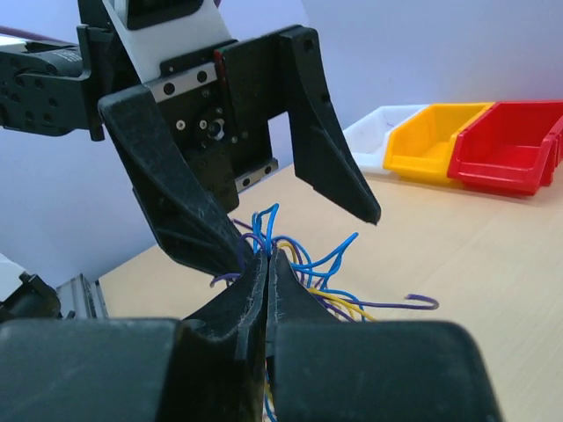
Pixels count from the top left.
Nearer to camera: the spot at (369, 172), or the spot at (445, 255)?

Pretty sure it's the spot at (445, 255).

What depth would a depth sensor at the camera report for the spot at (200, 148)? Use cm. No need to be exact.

The depth is 21 centimetres.

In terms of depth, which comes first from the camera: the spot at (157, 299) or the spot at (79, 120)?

The closer one is the spot at (79, 120).

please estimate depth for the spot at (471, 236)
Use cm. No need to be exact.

The camera is 44 centimetres from the spot at (471, 236).

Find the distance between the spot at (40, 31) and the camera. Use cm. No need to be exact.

I'd say 59 centimetres.

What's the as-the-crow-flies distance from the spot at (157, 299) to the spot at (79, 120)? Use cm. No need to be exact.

About 38 centimetres.

